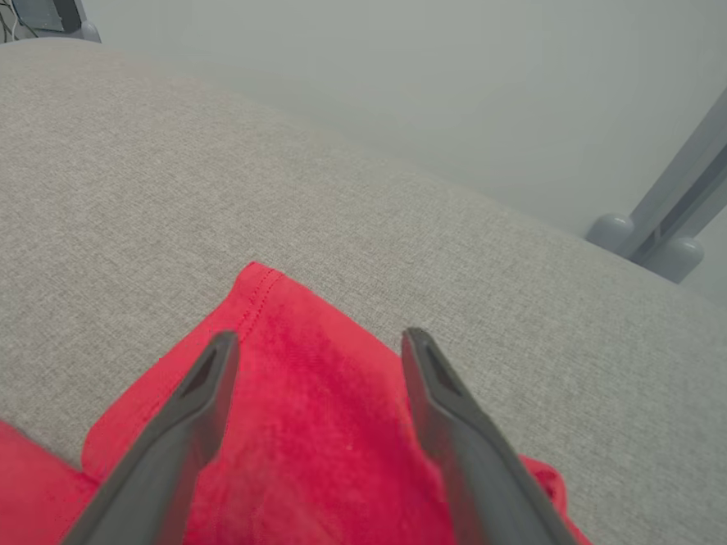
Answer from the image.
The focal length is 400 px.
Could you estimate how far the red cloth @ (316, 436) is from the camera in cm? 13.9
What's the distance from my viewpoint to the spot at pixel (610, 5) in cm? 37.3
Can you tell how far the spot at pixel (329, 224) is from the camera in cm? 22.6
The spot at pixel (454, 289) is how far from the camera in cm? 21.1
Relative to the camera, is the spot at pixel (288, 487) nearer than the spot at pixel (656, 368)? yes
